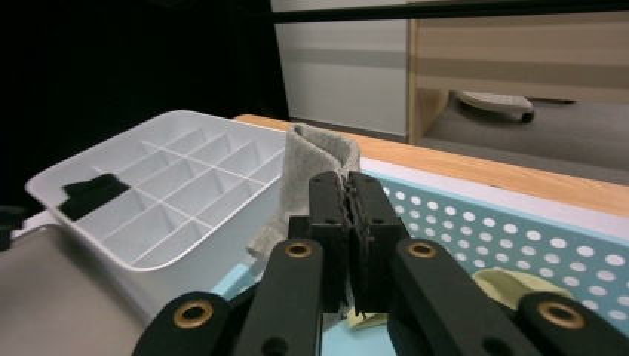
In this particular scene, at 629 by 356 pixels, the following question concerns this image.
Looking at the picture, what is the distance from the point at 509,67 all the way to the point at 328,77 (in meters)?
0.793

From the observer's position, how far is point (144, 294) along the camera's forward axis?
28.2 centimetres

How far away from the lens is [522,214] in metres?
0.235

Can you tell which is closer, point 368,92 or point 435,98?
point 368,92

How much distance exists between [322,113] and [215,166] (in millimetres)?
1419

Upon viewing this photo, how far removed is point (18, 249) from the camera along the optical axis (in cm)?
41.6

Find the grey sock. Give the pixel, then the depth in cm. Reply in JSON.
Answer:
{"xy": [301, 165], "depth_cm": 15.1}

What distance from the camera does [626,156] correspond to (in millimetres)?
1343

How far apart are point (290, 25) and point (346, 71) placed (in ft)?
1.175

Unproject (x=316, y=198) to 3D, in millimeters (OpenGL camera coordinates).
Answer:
(1, -6, -93)

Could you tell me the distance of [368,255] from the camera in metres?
0.076

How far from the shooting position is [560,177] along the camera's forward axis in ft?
1.364

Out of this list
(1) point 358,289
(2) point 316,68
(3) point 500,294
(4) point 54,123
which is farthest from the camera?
(2) point 316,68

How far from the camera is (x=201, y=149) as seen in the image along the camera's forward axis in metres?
0.466

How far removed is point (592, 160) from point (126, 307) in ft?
5.649

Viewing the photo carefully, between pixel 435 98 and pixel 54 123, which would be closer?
pixel 54 123

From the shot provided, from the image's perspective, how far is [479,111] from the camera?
6.029ft

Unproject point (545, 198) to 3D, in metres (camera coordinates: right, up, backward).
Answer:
(0.282, -0.024, -0.390)
